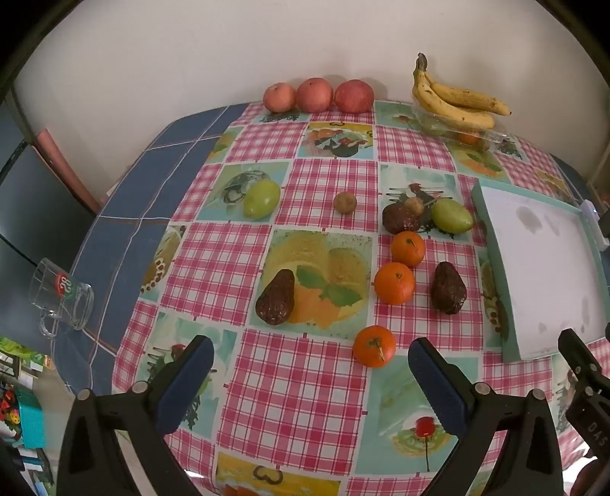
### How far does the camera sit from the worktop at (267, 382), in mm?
That's 185 mm.

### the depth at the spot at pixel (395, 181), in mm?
Somewhere near 272 mm.

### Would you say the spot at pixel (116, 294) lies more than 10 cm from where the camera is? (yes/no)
Yes

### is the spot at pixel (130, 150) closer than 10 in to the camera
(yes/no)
No

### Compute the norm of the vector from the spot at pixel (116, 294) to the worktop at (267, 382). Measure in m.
Approximately 0.254 m.

